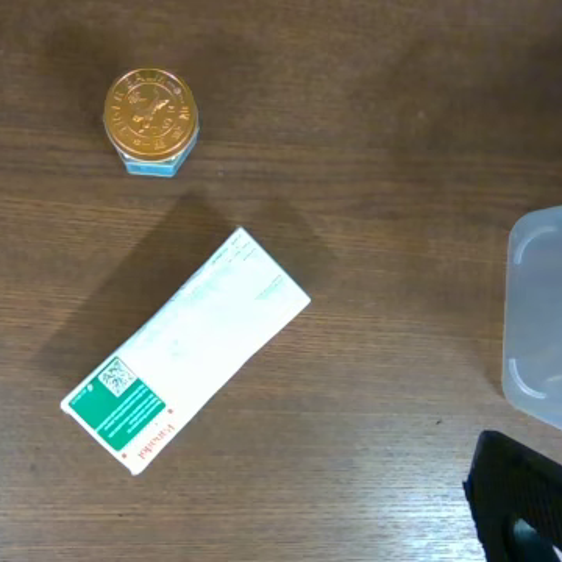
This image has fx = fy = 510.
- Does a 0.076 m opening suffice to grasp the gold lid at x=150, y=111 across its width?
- Yes
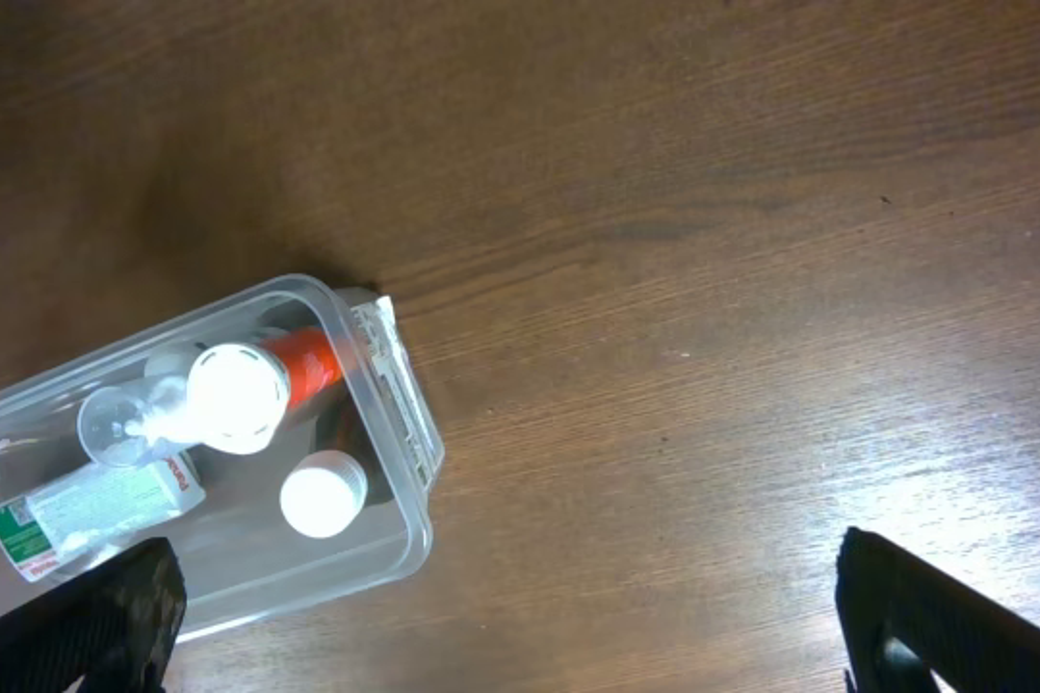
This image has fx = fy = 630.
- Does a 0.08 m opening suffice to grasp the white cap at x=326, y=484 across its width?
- Yes
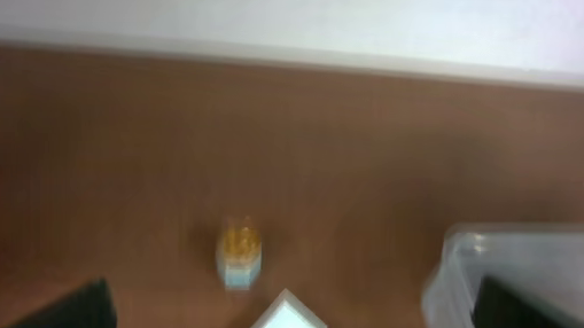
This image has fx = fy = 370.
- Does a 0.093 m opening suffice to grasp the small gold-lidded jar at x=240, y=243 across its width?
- Yes
